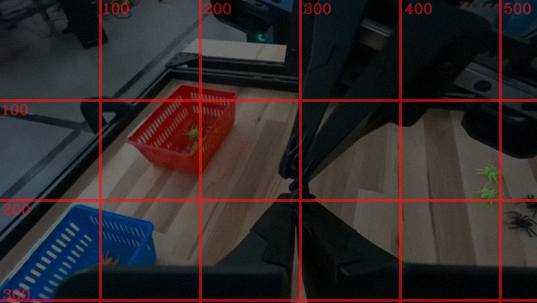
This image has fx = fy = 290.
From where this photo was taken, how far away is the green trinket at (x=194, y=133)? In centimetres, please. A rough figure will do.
49 cm.

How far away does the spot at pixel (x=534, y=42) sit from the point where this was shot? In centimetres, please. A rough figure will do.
11 cm.

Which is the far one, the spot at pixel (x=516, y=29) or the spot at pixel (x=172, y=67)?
The spot at pixel (x=172, y=67).

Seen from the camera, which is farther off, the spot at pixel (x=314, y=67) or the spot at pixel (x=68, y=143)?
The spot at pixel (x=68, y=143).

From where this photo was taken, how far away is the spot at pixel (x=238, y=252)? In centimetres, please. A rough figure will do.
6 cm.

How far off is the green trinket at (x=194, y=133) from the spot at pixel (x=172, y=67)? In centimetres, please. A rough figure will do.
22 cm.

